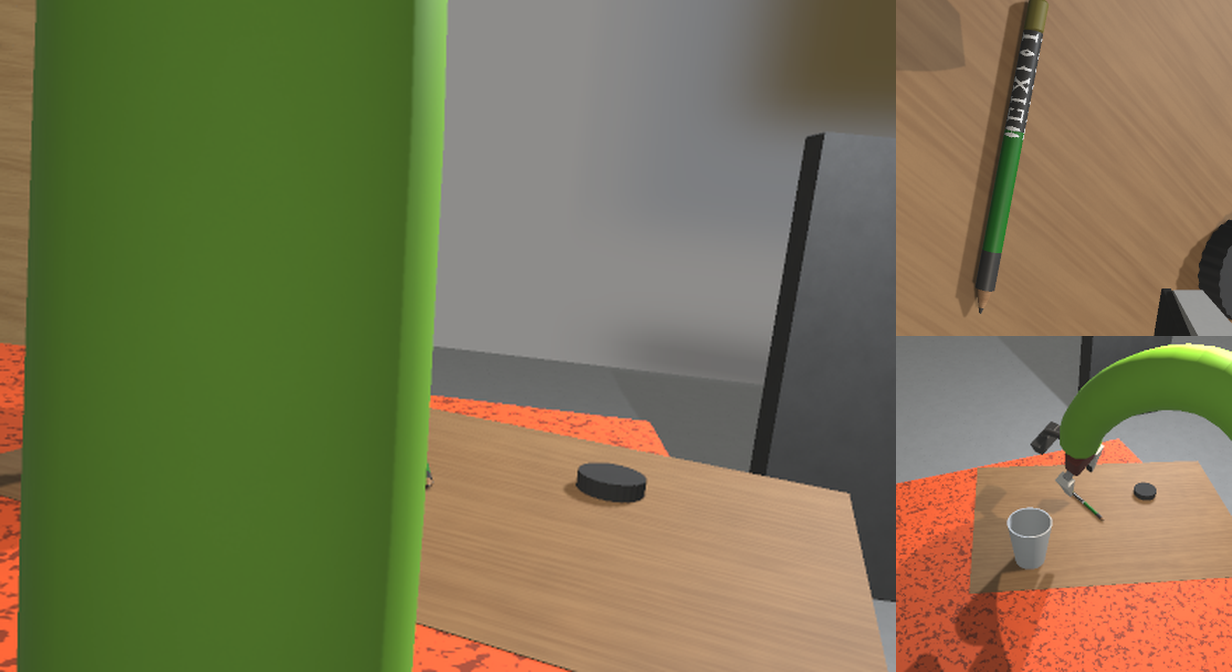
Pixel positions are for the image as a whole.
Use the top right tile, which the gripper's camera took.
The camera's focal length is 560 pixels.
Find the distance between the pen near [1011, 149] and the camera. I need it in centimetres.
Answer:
The pen near [1011, 149] sits 23.7 cm from the camera.
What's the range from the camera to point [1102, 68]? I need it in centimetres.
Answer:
Along the camera's viewing axis, point [1102, 68] is 26.8 cm out.
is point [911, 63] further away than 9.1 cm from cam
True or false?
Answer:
True.
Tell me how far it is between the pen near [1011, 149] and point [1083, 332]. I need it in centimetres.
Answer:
The 3D distance between the pen near [1011, 149] and point [1083, 332] comes to 10.4 cm.
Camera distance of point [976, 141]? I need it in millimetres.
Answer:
Point [976, 141] lies at roughly 237 mm from the camera.
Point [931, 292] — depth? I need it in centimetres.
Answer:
From the lens, point [931, 292] is about 23.4 cm away.
